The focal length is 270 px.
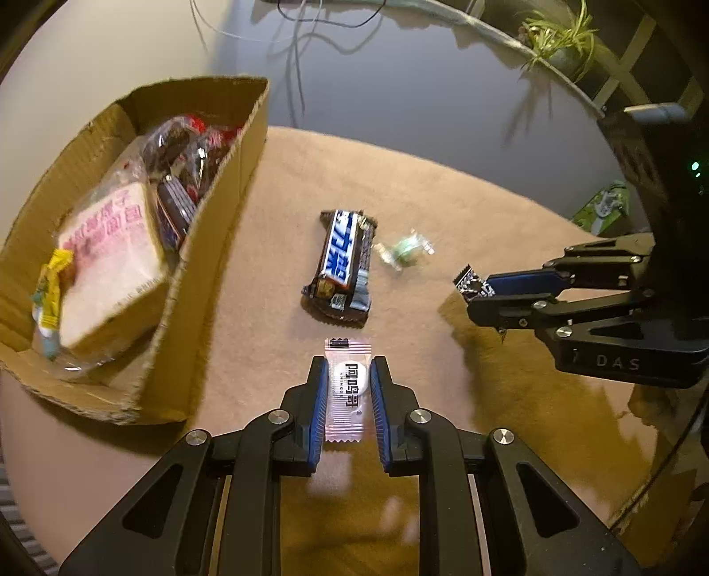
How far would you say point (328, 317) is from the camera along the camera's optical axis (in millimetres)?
155

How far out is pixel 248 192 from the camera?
0.183 meters

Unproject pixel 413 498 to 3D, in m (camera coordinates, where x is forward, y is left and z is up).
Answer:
(0.116, -0.035, -0.114)

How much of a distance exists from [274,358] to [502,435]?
0.114m

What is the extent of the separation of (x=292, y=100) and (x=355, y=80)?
16.1cm

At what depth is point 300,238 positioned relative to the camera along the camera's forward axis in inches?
6.89

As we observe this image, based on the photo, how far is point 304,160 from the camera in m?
0.211

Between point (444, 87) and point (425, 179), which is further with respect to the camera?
point (444, 87)

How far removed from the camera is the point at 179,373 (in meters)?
0.096

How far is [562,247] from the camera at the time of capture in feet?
0.842

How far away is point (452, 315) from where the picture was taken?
175 mm

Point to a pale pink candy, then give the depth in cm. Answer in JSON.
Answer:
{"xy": [348, 390], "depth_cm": 11.5}

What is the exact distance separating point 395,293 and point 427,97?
58.1cm

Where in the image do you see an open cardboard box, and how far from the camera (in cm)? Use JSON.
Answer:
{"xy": [213, 213], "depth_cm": 11.4}

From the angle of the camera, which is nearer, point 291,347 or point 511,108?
point 291,347

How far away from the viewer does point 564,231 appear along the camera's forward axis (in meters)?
0.276

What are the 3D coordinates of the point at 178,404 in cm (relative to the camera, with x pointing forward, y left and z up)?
(9.8, 7.7, -5.0)

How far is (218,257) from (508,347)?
8.10 inches

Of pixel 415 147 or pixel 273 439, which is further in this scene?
pixel 415 147

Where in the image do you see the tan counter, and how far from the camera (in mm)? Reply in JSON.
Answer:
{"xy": [443, 200], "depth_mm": 227}
